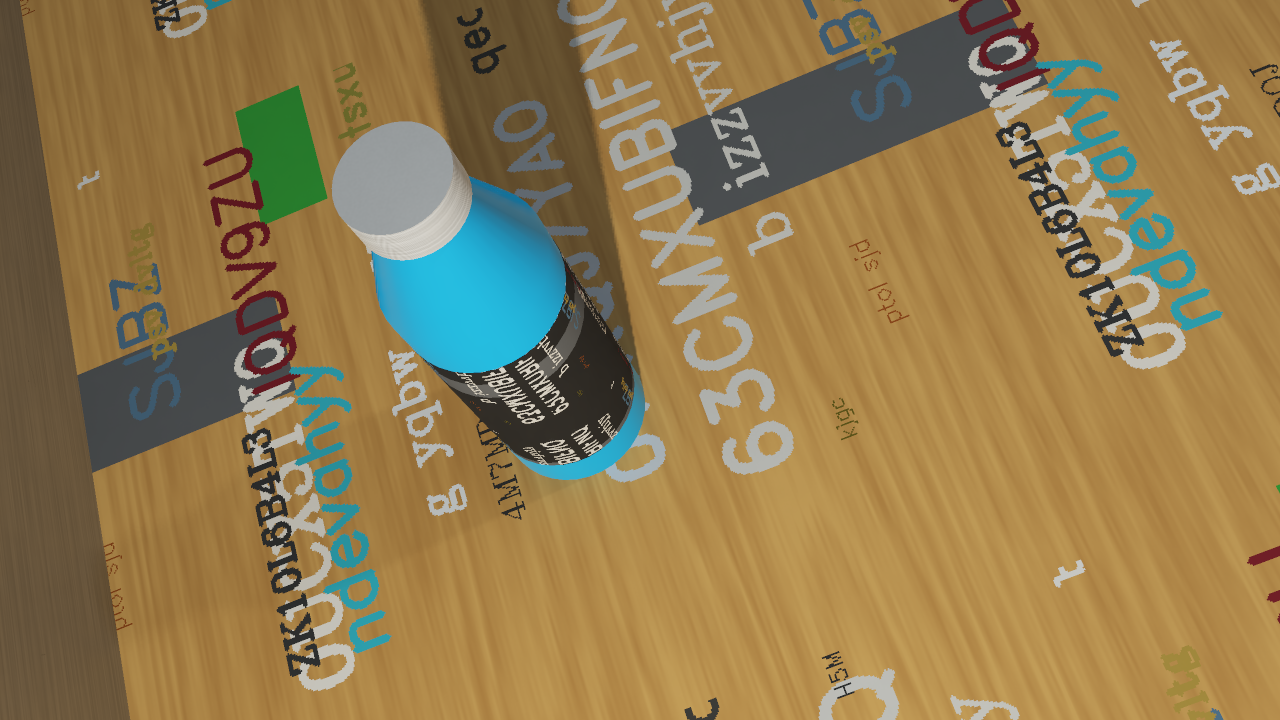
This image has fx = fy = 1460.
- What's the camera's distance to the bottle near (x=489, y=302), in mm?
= 362
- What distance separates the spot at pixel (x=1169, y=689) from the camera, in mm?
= 401
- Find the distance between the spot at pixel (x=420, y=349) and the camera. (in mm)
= 377
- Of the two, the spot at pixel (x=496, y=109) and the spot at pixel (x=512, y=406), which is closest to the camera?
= spot at pixel (x=512, y=406)
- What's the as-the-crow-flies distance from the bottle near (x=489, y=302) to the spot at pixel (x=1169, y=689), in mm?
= 214
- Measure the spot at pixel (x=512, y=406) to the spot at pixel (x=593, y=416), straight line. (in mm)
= 34
